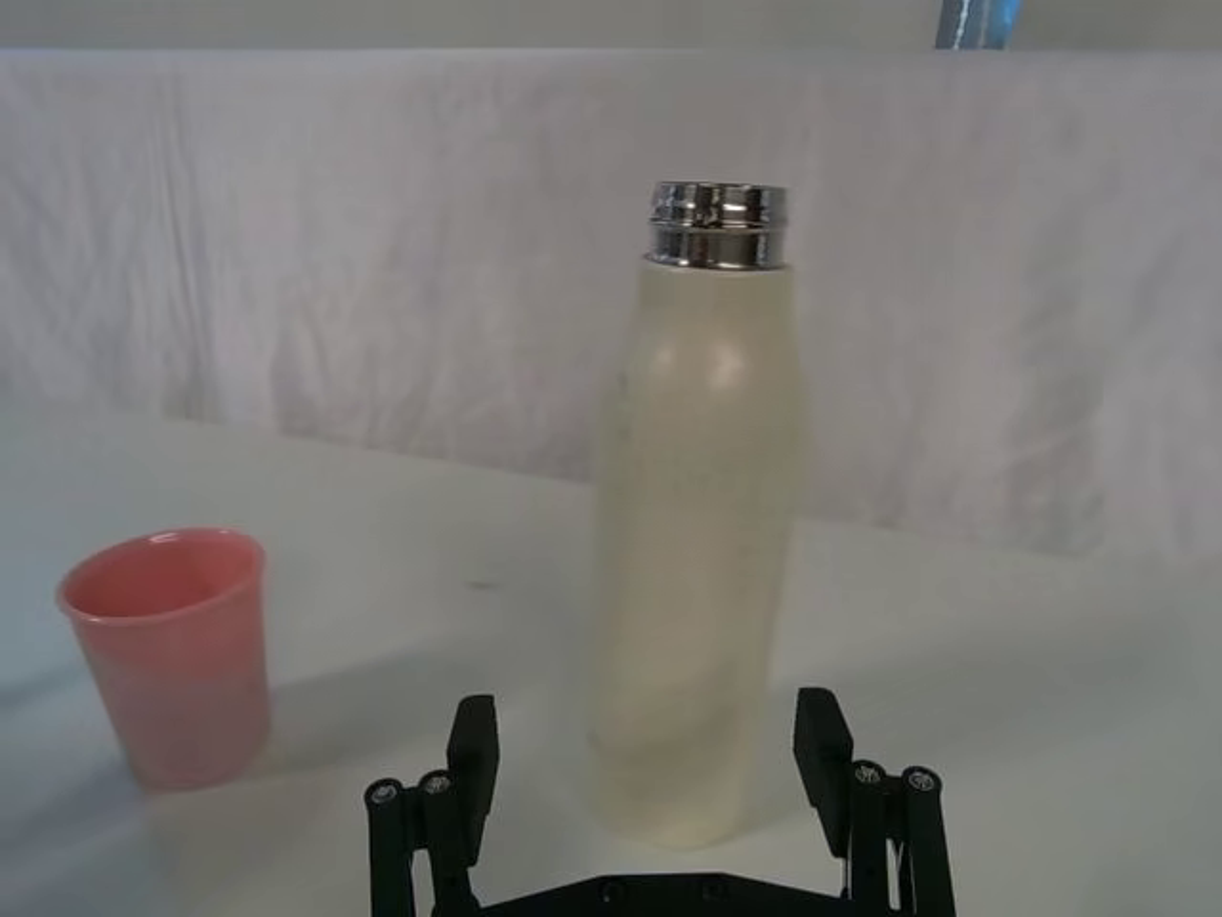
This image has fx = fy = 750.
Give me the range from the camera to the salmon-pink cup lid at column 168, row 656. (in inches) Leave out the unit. 10.2
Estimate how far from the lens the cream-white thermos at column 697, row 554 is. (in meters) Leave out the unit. 0.224
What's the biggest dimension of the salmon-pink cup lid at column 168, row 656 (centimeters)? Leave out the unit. 10.0
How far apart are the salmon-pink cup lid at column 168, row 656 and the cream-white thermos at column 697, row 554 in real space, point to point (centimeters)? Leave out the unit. 18.8
